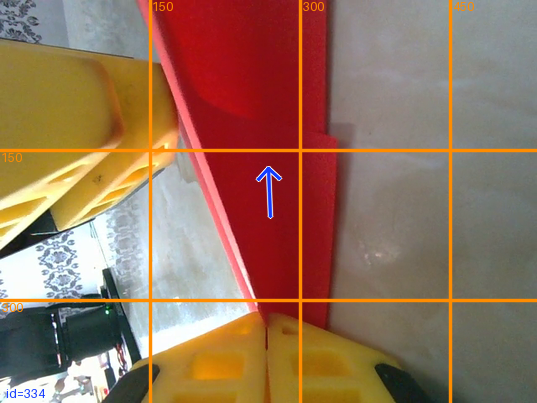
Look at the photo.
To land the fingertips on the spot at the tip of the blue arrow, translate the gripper 0.1 cm to the left, 4.7 cm up and 0.4 cm forward.
